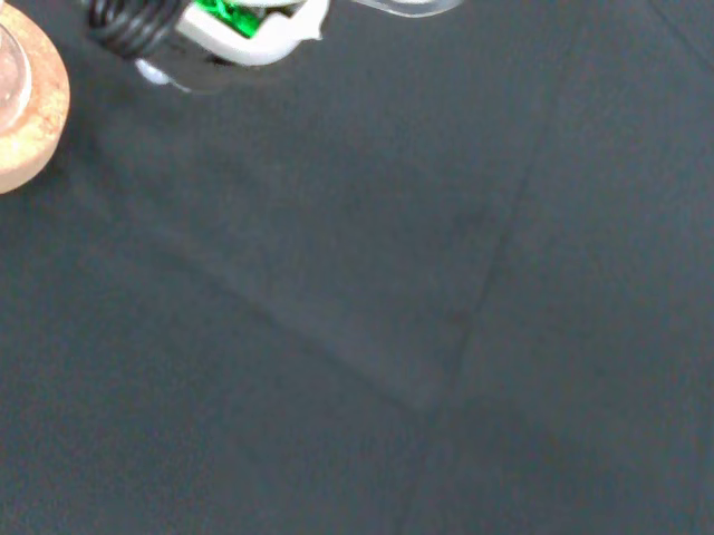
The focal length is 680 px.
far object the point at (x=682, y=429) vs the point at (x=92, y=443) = the point at (x=682, y=429)
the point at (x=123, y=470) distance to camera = 0.283 m
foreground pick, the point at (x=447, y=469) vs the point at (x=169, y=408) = the point at (x=169, y=408)
